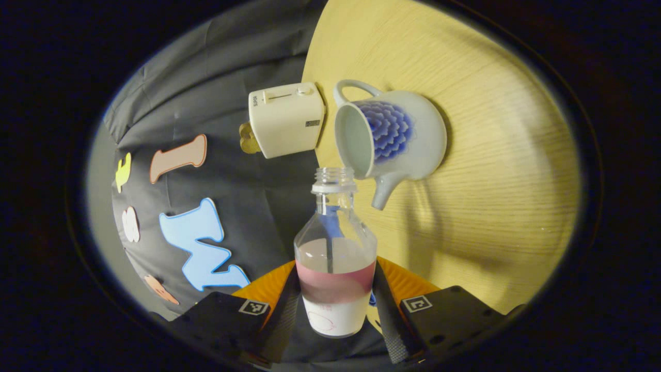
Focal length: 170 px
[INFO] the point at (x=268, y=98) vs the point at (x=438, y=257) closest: point at (x=438, y=257)
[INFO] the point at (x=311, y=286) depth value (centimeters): 9.4
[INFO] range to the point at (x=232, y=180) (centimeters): 46.0
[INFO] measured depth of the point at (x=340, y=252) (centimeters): 9.2
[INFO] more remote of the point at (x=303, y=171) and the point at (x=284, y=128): point at (x=303, y=171)
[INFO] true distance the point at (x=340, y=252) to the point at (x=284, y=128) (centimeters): 29.9
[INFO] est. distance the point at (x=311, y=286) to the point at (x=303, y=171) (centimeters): 45.4
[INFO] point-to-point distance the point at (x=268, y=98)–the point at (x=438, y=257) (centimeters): 39.6
